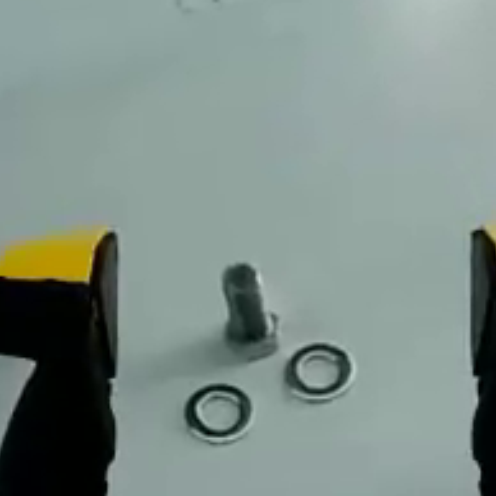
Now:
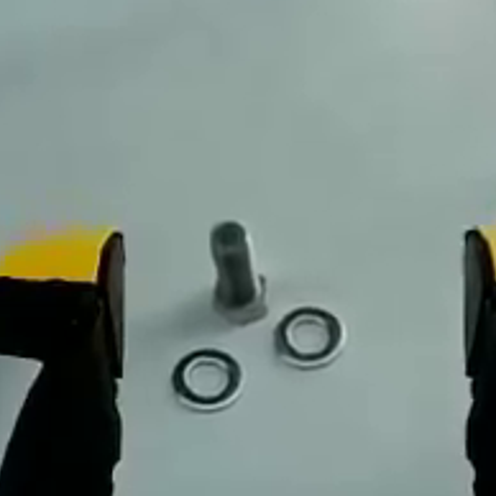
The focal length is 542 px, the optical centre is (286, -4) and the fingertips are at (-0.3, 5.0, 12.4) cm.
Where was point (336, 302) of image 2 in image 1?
[345, 339]
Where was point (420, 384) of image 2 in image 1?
[427, 415]
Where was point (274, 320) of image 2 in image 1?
[285, 356]
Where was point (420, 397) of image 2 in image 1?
[427, 427]
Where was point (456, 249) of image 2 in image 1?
[464, 252]
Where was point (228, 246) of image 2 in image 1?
[239, 286]
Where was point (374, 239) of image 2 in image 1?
[382, 276]
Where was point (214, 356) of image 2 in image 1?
[225, 390]
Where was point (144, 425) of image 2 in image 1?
[154, 455]
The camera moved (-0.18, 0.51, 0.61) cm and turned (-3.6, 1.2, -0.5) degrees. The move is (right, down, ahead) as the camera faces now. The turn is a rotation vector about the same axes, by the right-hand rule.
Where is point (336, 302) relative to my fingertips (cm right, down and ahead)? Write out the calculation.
In image 1: (345, 339)
Lens distortion: too large to triangulate
Depth ≈ 26.3 cm
Right of the camera ≈ 2.7 cm
Down from the camera ≈ 16.8 cm
Offset = (right, down, depth) - fingertips = (2.7, 16.8, 26.3) - (-0.3, 5.0, 12.4) = (3.0, 11.8, 13.9) cm
Is that point where the fingertips would close? no
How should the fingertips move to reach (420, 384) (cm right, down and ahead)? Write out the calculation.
In image 1: (427, 415)
Lens distortion: too large to triangulate
Depth ≈ 21.5 cm
Right of the camera ≈ 6.7 cm
Down from the camera ≈ 19.5 cm
Offset = (right, down, depth) - fingertips = (6.7, 19.5, 21.5) - (-0.3, 5.0, 12.4) = (7.0, 14.5, 9.1) cm
Is that point where the fingertips would close? no
